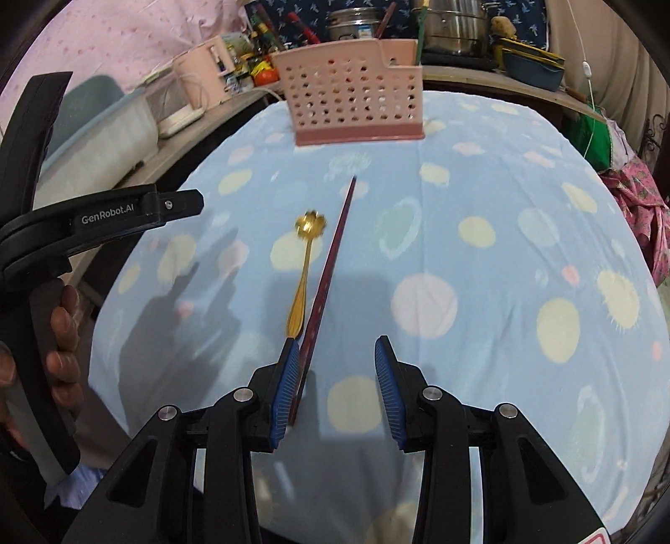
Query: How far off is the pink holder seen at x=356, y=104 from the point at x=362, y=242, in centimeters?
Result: 20.4 cm
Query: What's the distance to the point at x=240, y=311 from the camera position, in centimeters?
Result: 19.4 cm
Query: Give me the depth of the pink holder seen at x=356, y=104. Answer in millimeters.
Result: 276 mm
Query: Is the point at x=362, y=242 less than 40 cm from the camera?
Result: yes
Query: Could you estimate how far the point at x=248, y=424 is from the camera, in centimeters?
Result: 6.8 cm
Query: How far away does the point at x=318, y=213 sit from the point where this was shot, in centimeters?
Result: 24.4 cm
